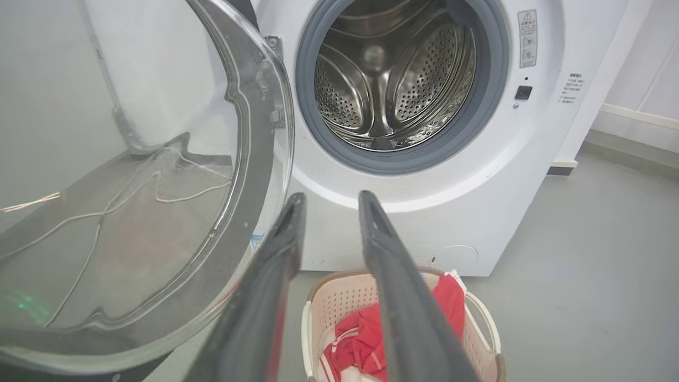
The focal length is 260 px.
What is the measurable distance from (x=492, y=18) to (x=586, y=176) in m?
1.223

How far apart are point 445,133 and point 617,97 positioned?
1634mm

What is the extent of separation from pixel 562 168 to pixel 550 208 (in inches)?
12.62

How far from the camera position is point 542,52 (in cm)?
39.1

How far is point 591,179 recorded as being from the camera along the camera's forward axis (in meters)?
1.133

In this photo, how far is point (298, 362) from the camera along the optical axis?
511 millimetres

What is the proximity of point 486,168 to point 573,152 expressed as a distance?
0.964 metres

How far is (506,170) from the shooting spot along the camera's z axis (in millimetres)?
486

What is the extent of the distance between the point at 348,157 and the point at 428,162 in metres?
0.155

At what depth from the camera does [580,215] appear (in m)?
0.922

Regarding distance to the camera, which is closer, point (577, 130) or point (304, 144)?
point (304, 144)

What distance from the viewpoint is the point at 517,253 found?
0.774 meters

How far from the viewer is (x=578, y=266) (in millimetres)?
733

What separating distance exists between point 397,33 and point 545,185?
2.962 feet

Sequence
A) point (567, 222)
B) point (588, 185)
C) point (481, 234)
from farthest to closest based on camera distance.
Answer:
1. point (588, 185)
2. point (567, 222)
3. point (481, 234)

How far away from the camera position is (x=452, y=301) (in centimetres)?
46.8

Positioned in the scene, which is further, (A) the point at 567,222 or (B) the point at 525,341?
(A) the point at 567,222

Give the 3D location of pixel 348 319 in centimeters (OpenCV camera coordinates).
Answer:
(2.0, 28.1, 53.4)

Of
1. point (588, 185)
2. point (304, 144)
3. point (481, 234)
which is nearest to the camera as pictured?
point (304, 144)

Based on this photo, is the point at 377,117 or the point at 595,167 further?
the point at 595,167

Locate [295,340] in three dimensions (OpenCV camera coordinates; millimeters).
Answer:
(-91, 333, 545)

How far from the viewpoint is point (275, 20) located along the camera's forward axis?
0.384 meters

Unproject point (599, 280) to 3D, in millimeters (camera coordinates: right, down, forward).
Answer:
(727, 271, 689)
